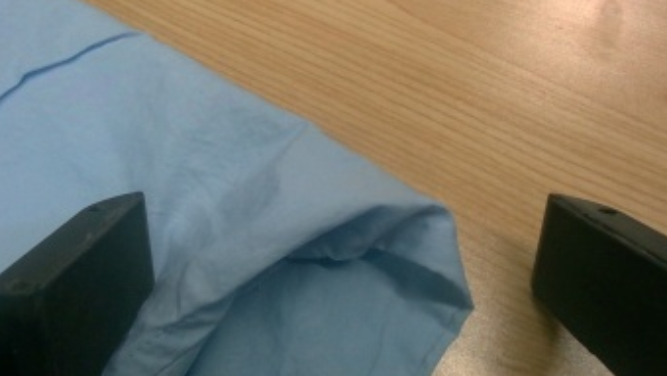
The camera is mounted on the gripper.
Prompt: Tell me the distance from the viewpoint to the spot at <407, 75>.
Response: 13.1 centimetres.

Prompt: Let me know the depth of the spot at <338, 155>.
Response: 9.8 centimetres.

Prompt: please estimate depth for the shirt near <185, 196>
Response: 9.4 centimetres.

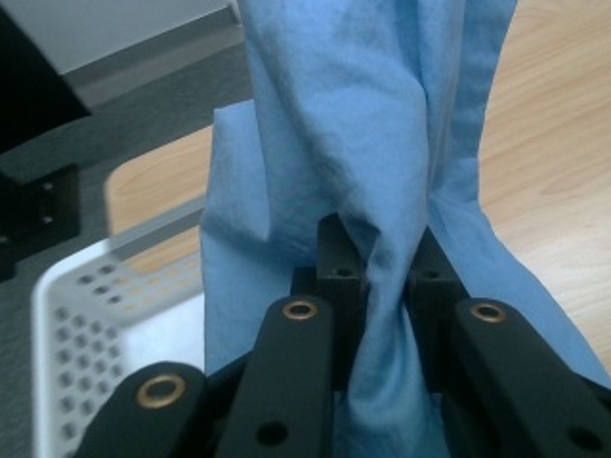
Prompt: Tell me the distance from the viewpoint to the blue cloth near <377, 180>.
Response: 8.5 centimetres.

Prompt: Let me know the depth of the spot at <12, 42>.
Response: 95.3 centimetres.

Prompt: please estimate depth for the spot at <348, 140>
Response: 8.7 centimetres.

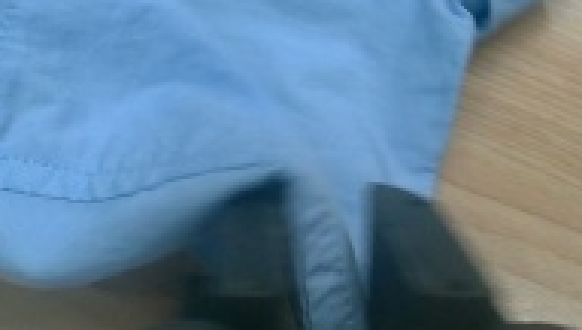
Prompt: Tell me the distance from the viewpoint to the spot at <447, 328>.
Response: 7.4 centimetres.

Prompt: Let me know the depth of the shirt near <50, 37>.
Response: 12.4 centimetres.

Prompt: please estimate depth for the spot at <62, 146>
Response: 11.4 centimetres.

